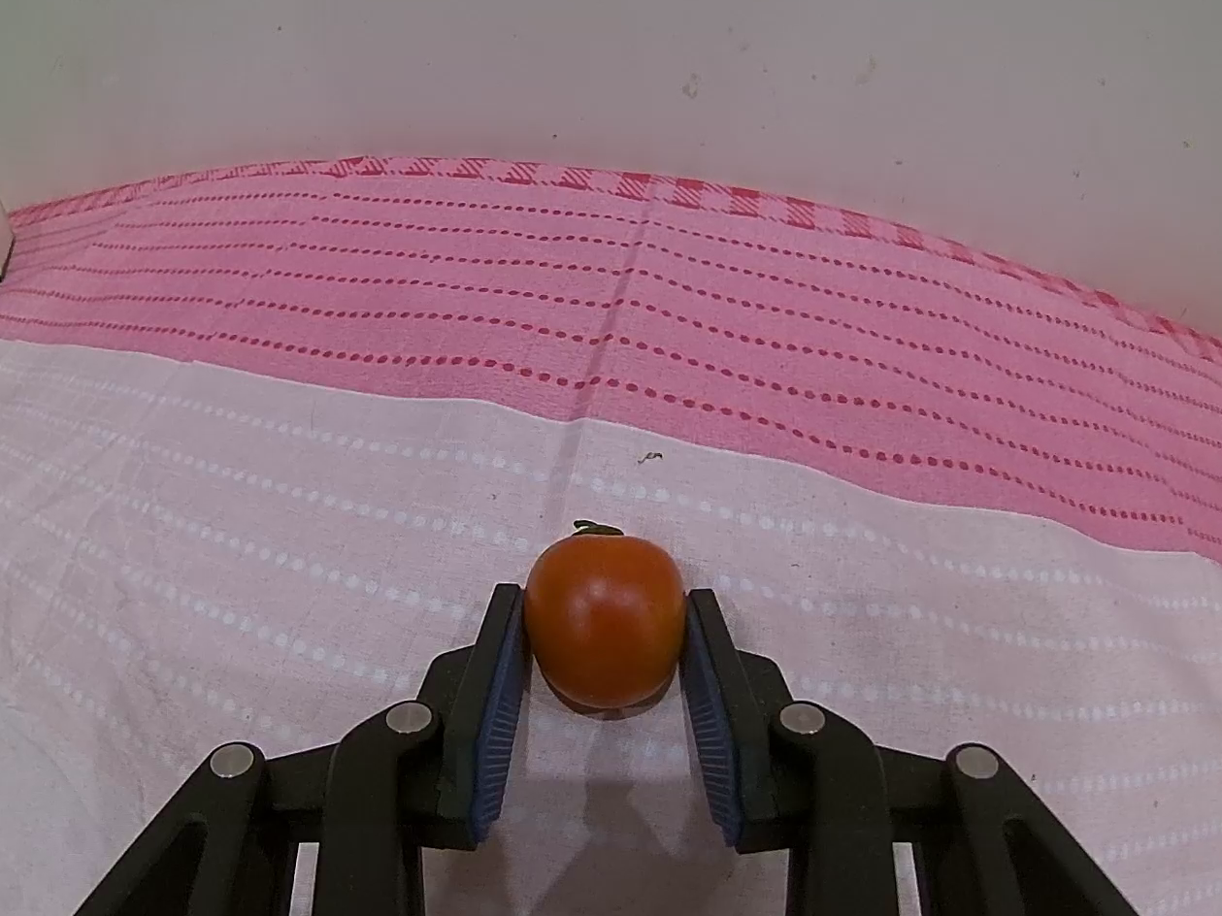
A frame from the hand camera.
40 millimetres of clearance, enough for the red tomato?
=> Yes
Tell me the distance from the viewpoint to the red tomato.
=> 101 millimetres
